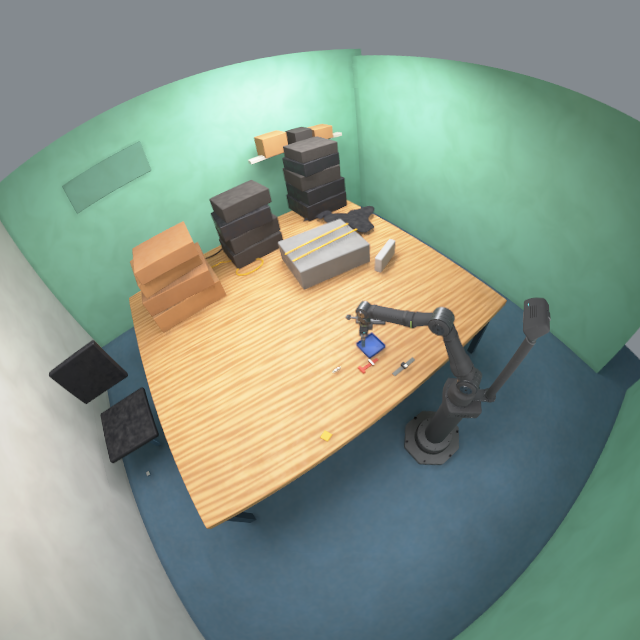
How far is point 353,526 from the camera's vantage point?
1790 mm

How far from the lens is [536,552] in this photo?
134.1 cm

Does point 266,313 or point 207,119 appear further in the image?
point 207,119

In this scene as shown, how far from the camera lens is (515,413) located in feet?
7.000

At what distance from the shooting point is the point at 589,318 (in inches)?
81.07

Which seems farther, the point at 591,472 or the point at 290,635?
the point at 591,472

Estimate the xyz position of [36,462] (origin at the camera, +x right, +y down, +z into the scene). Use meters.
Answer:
(-1.804, 0.907, 1.105)

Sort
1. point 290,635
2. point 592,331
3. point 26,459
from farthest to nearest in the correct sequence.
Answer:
point 592,331 > point 290,635 > point 26,459

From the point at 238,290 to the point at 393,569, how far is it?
2.499 metres

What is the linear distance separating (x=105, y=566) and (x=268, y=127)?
13.901ft

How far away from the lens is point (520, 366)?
2.407m

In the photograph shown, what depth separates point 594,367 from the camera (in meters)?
2.170

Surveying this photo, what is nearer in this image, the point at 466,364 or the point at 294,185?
the point at 466,364

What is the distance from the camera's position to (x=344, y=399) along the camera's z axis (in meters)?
1.693

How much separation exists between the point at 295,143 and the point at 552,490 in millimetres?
3977

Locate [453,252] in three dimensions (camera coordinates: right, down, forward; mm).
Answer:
(1660, -839, 3368)

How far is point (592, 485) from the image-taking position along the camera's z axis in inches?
56.13

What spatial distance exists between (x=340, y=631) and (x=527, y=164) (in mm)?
4010

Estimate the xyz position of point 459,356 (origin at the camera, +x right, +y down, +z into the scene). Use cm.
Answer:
(63.7, 16.7, 124.5)

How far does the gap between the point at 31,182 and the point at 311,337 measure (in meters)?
3.040

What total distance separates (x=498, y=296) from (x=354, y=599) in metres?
2.525

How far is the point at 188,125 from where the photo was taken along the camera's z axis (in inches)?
91.85

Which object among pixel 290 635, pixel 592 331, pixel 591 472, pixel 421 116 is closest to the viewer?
pixel 290 635
